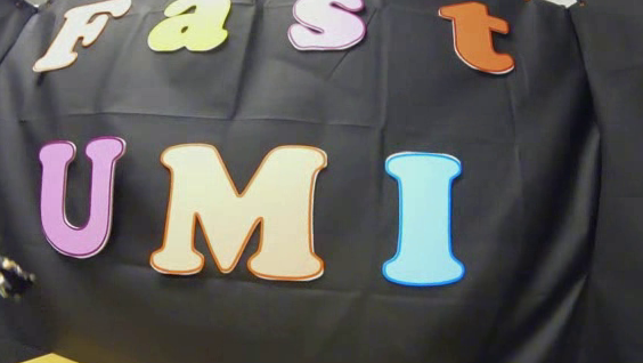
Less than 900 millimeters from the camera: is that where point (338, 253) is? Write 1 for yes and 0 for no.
1

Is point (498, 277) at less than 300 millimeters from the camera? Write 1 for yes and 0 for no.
0

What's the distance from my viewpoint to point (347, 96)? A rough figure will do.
796 millimeters

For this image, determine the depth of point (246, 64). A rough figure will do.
824 millimeters

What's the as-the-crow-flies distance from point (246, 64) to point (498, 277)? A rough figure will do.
786 millimeters

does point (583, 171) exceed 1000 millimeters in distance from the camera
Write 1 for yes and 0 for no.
0

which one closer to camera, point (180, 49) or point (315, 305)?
point (315, 305)

